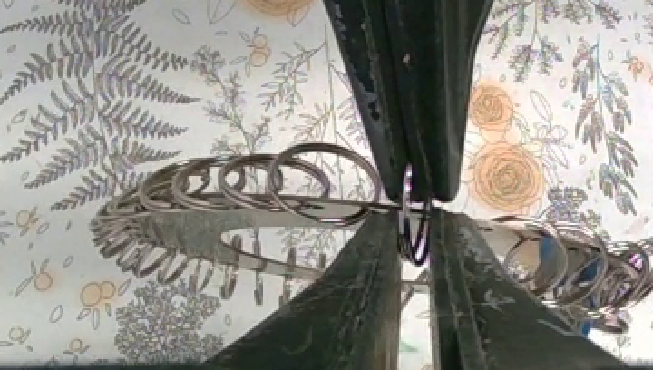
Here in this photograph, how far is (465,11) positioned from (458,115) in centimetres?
2.0

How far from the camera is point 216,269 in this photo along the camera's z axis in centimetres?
41.2

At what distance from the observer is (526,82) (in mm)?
444

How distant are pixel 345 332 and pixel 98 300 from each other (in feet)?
1.109

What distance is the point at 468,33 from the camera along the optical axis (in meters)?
0.142

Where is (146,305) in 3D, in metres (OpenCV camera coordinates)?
(-0.087, 0.059, 0.406)

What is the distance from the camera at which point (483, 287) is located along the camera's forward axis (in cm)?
10.1

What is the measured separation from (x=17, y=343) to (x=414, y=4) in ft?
1.115

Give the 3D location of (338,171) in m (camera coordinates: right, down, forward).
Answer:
(0.008, -0.008, 0.427)

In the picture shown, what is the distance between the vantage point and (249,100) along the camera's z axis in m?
0.435

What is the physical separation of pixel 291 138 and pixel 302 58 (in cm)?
4.8

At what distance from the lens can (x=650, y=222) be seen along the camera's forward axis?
1.395 feet

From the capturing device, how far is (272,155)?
42.3 cm

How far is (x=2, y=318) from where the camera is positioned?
403 millimetres

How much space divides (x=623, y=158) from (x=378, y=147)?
34.0cm

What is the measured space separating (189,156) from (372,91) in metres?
0.306

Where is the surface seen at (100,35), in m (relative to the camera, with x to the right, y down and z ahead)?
(-0.122, -0.083, 0.441)

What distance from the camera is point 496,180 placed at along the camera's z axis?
42.8 centimetres
